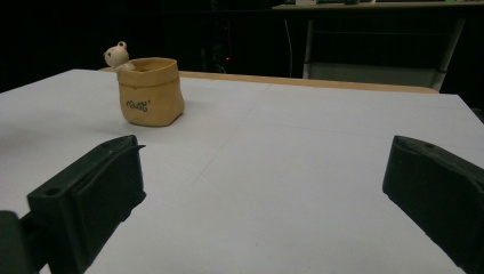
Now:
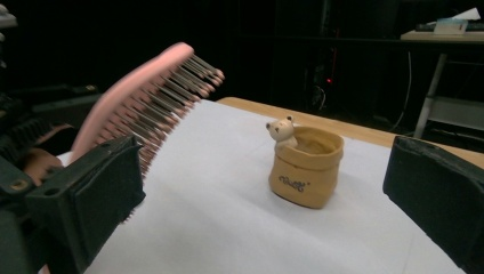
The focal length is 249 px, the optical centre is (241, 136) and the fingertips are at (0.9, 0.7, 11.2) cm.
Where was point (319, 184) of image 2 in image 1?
[158, 100]
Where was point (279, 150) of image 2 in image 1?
[118, 76]
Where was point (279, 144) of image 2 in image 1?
[116, 70]
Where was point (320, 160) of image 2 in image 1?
[151, 75]
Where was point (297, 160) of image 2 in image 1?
[133, 80]
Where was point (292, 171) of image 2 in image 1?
[133, 93]
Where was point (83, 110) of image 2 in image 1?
out of view
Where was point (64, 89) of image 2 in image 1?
out of view
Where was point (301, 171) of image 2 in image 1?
[140, 91]
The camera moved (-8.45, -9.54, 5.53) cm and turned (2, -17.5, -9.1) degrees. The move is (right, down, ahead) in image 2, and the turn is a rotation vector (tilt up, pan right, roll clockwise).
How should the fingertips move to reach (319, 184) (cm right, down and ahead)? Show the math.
Same point in image 1: (158, 100)
Lens distortion: small
With the camera's turn undone = (158, 100) rotated by (-2, 17.5, 9.1) degrees = (242, 104)
Shift in y = 104 - 184 = -80 px
Pixels from centre = 104 - 136 = -32 px
Depth = (focal length * move down - pixels from centre * move ahead) / shift = (249 * (-9.54) - (-32) * 5.53) / (-80) = (-2375.46 - (-176.96)) / (-80) = -2198.5 / (-80) = 27.5 cm
Right of the camera = (x - centre x) * depth / focal length = (319 - 241) * 27.5 / 249 = 8.6 cm
Down from the camera = (y - centre y) * depth / focal length = (184 - 136) * 27.5 / 249 = 5.3 cm
Offset = (right, down, depth) - fingertips = (8.6, 5.3, 27.5) - (0.9, 0.7, 11.2) = (7.7, 4.6, 16.3) cm
Would closing now pinch that exact spot? no
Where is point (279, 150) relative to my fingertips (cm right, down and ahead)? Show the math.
Same point in image 1: (118, 76)
Lens distortion: small
With the camera's turn undone = (118, 76) rotated by (-2, 17.5, 9.1) degrees = (212, 79)
Shift in y = 79 - 150 = -71 px
Pixels from centre = 79 - 136 = -57 px
Depth = (focal length * move down - pixels from centre * move ahead) / shift = (249 * (-9.54) - (-57) * 5.53) / (-71) = (-2375.46 - (-315.21)) / (-71) = -2060.25 / (-71) = 29.0 cm
Right of the camera = (x - centre x) * depth / focal length = (279 - 241) * 29.0 / 249 = 4.4 cm
Down from the camera = (y - centre y) * depth / focal length = (150 - 136) * 29.0 / 249 = 1.6 cm
Offset = (right, down, depth) - fingertips = (4.4, 1.6, 29.0) - (0.9, 0.7, 11.2) = (3.5, 0.9, 17.8) cm
Would closing now pinch that exact spot? no
